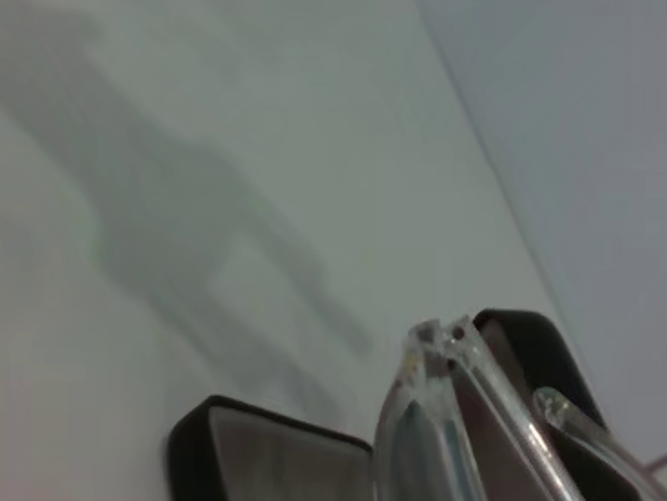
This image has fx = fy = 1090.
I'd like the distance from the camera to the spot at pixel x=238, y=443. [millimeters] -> Looks like 274 millimeters.
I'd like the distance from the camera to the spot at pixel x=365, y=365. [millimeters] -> Looks like 372 millimeters.
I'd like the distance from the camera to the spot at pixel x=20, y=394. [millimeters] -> Looks like 243 millimeters.
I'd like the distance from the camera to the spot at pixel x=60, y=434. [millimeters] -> Looks like 246 millimeters.
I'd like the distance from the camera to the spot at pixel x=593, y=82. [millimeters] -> Looks like 555 millimeters.
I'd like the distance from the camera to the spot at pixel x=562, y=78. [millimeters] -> Looks like 568 millimeters.
